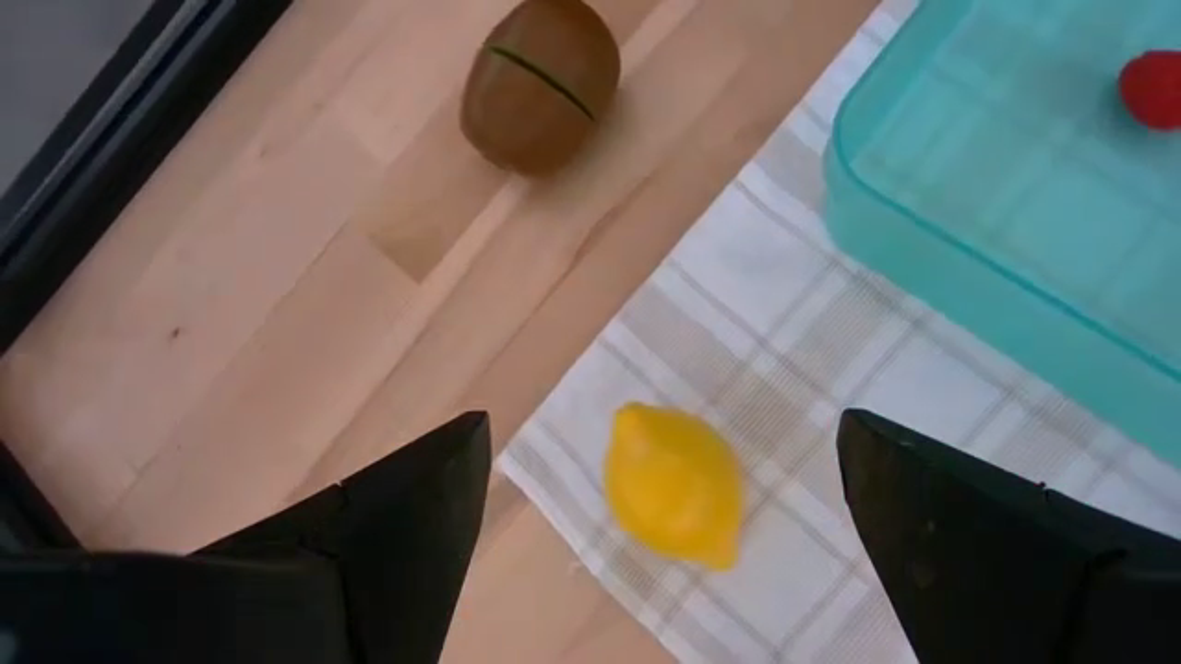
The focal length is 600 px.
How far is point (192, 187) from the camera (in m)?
0.267
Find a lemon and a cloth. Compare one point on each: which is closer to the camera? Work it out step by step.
Lemon: pixel (674, 484), depth ≈ 17.9 cm
Cloth: pixel (794, 369), depth ≈ 21.3 cm
Comparison: 17.9 < 21.3
Closer to the camera: lemon
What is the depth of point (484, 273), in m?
0.238
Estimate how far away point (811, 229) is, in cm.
21.9
